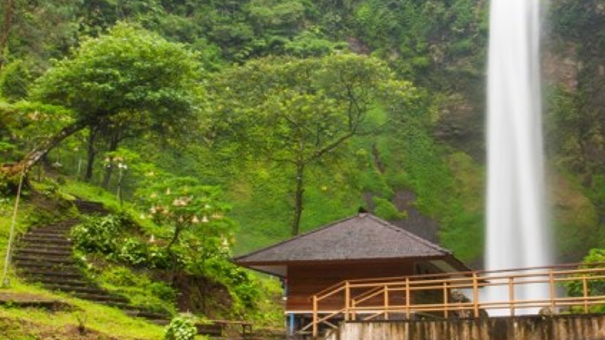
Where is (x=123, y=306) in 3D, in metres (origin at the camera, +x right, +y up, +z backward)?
(-4.03, -3.10, -15.12)

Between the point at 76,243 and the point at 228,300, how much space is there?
481cm

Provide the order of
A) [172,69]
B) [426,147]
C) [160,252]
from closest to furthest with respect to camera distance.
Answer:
1. [160,252]
2. [172,69]
3. [426,147]

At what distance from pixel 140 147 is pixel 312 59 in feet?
30.5

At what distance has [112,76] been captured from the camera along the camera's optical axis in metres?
21.5

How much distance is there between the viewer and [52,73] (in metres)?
22.2

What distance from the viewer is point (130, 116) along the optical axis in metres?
22.7

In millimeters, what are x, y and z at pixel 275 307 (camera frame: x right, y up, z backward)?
(-960, -4981, -23682)

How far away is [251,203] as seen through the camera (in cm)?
3543

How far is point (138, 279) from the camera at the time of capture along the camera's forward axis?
17348 mm

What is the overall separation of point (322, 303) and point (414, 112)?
2549cm

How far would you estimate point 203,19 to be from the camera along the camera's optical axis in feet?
143

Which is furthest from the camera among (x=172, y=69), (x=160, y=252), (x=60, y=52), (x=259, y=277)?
(x=60, y=52)

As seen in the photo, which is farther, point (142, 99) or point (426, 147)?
point (426, 147)

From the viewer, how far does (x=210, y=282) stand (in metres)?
19.8

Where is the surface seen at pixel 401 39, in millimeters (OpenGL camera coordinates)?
(7019, 9270, -46173)

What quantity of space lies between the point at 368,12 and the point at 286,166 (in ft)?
57.8

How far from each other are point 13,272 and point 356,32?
1397 inches

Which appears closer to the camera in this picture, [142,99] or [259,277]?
[142,99]

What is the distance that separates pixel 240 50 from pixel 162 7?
20.4 ft

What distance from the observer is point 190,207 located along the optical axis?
17.0 meters

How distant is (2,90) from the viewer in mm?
27200

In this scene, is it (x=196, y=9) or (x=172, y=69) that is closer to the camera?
(x=172, y=69)
